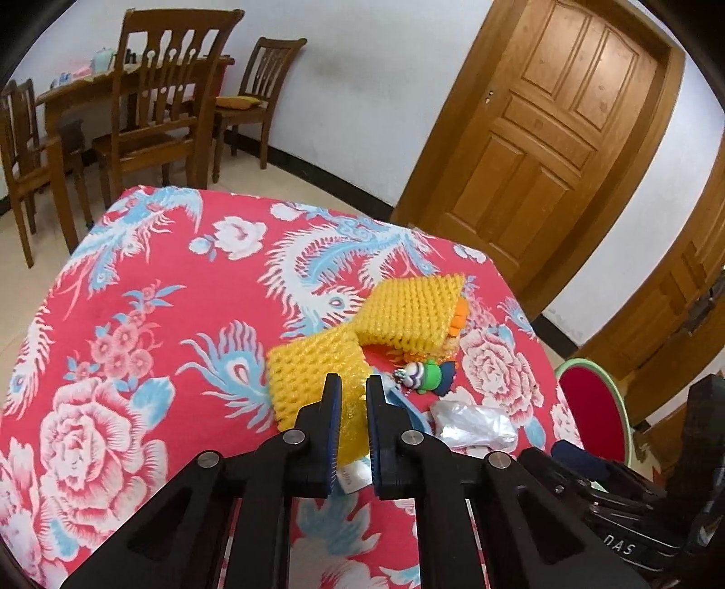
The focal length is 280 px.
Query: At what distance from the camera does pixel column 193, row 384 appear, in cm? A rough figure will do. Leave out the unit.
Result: 16
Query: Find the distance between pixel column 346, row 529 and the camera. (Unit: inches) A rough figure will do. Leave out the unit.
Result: 5
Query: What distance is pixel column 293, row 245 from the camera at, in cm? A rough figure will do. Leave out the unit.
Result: 28
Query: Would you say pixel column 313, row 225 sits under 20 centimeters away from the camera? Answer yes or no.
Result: no
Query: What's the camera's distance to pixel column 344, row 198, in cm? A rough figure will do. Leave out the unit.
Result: 158
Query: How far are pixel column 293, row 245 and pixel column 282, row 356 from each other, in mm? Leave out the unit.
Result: 160
